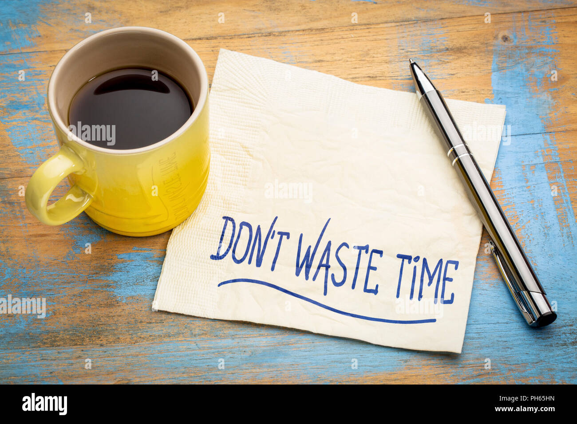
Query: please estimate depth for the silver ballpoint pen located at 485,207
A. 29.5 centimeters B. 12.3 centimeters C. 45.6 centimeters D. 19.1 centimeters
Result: A
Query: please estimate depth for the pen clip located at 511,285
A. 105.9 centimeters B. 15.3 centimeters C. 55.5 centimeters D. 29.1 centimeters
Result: D
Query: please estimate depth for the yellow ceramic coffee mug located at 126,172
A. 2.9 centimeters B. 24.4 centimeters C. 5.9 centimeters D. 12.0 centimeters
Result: B
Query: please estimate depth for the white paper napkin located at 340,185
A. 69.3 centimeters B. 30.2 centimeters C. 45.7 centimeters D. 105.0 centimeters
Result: B
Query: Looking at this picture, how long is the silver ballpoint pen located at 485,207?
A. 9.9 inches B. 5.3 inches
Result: B
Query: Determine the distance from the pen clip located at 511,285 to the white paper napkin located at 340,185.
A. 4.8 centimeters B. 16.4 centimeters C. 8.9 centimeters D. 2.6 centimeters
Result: C
